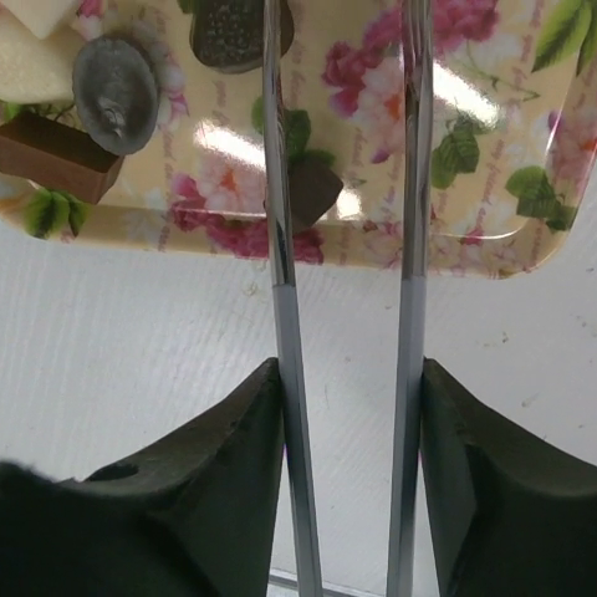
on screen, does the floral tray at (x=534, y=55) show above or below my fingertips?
Above.
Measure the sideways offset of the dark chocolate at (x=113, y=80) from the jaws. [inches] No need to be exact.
Left: 3 in.
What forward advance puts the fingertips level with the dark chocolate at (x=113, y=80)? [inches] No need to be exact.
3 in.
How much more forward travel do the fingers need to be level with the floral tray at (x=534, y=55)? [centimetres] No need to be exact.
10 cm.
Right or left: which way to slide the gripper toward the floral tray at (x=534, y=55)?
Right.
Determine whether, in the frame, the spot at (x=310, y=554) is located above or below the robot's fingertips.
Below.
